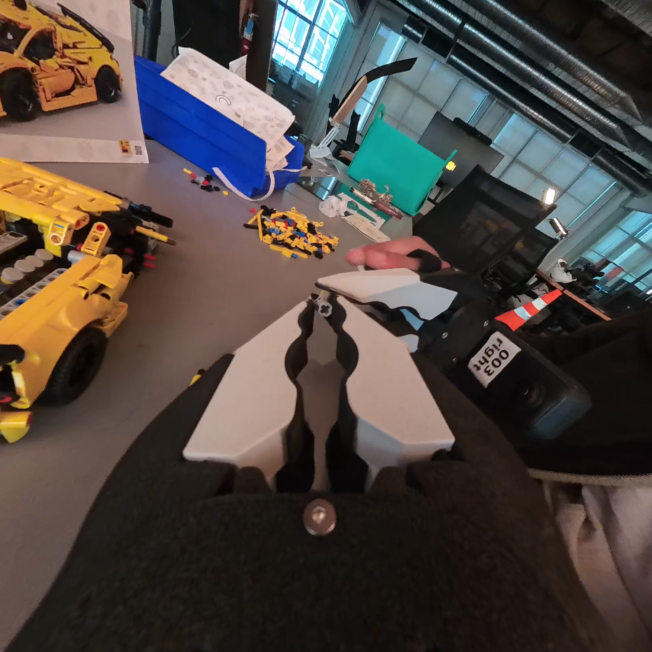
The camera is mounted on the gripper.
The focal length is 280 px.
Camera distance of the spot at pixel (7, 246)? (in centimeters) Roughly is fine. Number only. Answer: 16
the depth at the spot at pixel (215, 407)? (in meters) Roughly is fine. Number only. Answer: 0.08
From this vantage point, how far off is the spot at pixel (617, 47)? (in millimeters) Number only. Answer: 3320
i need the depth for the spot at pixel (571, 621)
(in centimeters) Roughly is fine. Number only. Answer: 4
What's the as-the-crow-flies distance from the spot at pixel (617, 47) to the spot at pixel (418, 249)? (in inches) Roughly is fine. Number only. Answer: 225
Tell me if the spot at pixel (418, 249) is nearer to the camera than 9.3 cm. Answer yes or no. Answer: no
